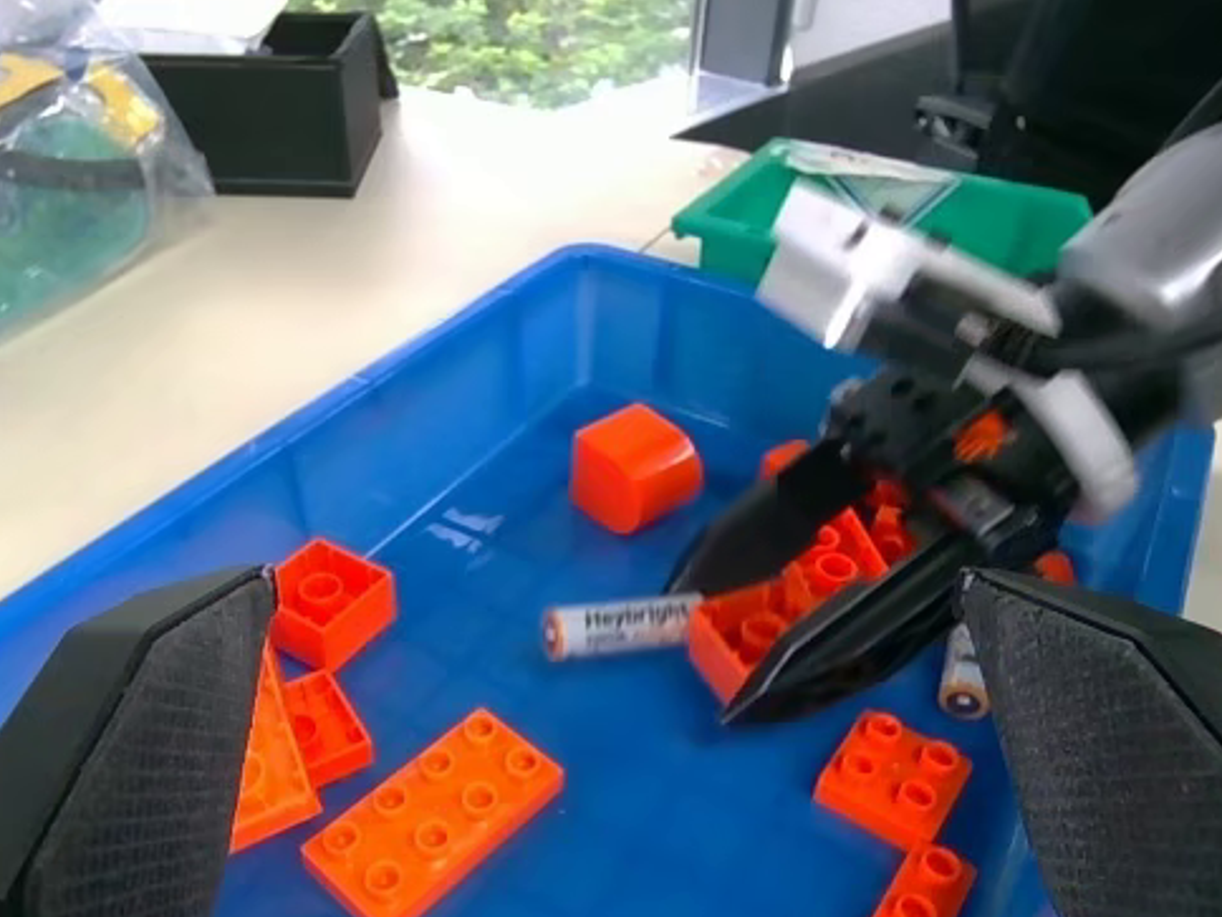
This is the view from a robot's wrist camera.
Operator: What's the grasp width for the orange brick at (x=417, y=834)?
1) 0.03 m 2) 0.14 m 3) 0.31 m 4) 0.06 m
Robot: 1
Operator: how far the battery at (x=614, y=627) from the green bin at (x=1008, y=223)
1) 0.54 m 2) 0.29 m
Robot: 2
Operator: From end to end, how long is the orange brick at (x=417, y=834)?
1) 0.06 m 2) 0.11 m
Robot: 1
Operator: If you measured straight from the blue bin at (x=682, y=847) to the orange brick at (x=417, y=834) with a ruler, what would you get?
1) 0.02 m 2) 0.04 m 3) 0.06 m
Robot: 3
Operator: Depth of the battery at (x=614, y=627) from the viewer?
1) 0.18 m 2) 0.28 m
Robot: 2
